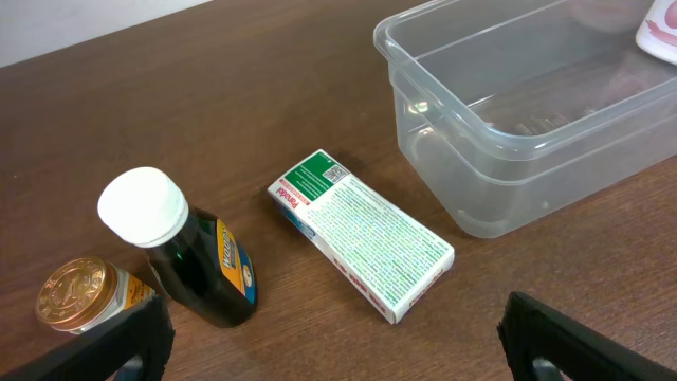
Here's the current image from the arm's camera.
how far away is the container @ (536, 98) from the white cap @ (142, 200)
304 millimeters
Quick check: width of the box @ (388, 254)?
51 millimeters
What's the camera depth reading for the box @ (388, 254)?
198 millimeters
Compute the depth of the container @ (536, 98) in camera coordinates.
292 millimeters
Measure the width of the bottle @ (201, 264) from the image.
40 millimeters
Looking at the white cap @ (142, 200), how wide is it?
35 millimeters
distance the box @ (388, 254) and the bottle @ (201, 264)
100 millimeters
